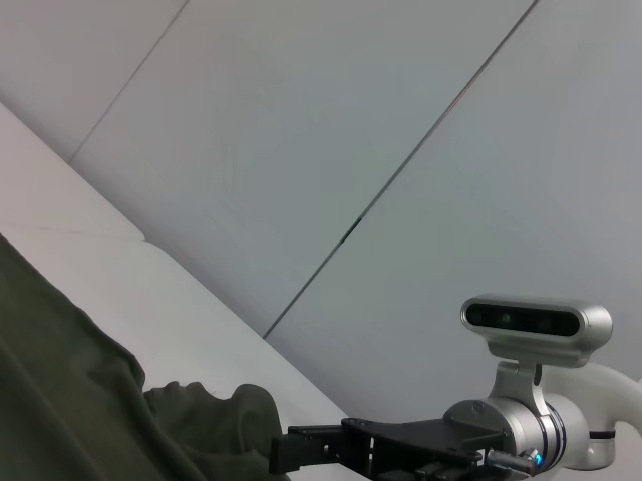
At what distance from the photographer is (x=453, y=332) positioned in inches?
31.19

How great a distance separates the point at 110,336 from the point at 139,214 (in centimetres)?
39.5

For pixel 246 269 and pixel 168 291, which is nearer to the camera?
pixel 168 291

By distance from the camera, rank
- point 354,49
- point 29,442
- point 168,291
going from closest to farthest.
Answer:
1. point 29,442
2. point 168,291
3. point 354,49

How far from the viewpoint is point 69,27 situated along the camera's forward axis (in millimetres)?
904

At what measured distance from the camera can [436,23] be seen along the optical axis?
79.8 cm

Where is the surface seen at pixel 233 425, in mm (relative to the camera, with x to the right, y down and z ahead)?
(-60, 133, 451)

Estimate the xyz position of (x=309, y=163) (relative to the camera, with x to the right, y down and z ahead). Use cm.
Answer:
(-0.7, -11.1, 82.9)

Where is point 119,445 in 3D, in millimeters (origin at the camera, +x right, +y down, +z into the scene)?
(-119, 123, 377)

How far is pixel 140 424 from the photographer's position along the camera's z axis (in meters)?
0.405

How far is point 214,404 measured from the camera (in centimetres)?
49.3

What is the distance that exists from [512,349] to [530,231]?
44.3 cm

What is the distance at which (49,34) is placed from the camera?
35.83 inches

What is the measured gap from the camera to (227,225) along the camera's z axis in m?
0.851

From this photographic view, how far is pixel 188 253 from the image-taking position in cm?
86.1

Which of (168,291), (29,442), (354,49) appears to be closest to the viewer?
(29,442)

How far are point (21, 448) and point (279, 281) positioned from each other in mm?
526

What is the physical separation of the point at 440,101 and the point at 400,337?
312mm

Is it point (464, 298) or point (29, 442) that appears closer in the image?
point (29, 442)

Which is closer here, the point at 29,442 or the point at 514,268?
the point at 29,442

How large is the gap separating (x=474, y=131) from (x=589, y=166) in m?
0.145

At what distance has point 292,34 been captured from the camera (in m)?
0.837

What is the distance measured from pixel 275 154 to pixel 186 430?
1.560ft
